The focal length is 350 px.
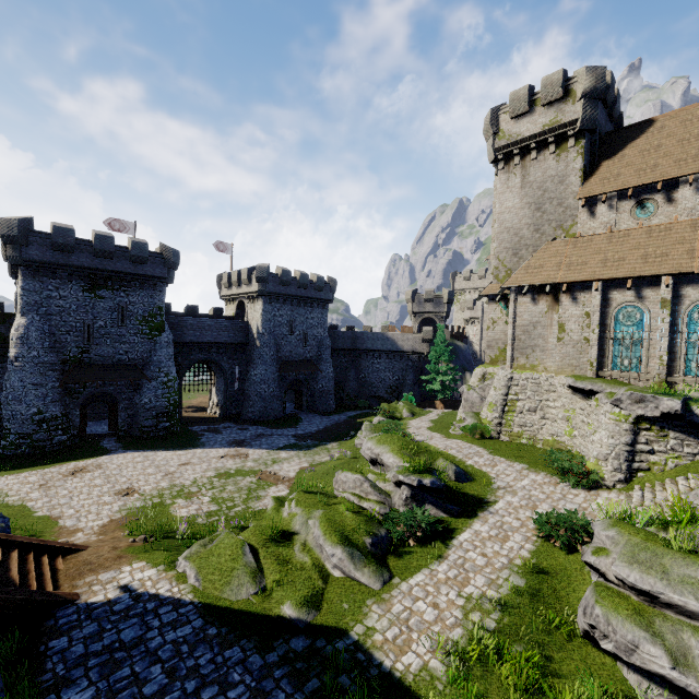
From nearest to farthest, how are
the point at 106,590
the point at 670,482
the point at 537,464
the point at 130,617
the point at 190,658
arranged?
the point at 190,658
the point at 130,617
the point at 106,590
the point at 670,482
the point at 537,464

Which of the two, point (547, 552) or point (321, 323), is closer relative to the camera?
point (547, 552)

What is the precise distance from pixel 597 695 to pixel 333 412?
124 feet

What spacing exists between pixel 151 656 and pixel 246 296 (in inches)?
1455

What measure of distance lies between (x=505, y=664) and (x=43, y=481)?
24917mm

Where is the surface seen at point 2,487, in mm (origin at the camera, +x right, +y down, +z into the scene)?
(-19301, 7690, 19453)

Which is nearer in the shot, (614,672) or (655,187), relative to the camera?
(614,672)

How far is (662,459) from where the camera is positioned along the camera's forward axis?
48.1 ft

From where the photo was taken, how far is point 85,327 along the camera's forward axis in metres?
28.3

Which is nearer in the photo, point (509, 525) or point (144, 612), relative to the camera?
point (144, 612)

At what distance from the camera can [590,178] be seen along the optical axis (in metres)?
23.7

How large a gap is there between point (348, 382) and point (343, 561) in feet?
133

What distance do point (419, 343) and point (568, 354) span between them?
27.1 meters

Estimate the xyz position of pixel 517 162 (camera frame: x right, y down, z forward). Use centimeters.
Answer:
(1269, -1418, 2645)

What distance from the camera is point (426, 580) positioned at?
9969 mm

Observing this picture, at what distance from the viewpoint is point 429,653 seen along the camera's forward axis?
780 centimetres

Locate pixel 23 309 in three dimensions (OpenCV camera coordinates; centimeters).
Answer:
(-2411, -295, 2584)

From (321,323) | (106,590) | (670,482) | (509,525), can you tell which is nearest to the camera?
(106,590)

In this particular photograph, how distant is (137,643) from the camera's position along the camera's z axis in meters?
7.86

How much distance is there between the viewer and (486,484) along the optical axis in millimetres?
15312

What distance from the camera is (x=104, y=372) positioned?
2892 centimetres

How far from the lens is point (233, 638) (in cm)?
812

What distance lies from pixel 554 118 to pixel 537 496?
2510 centimetres
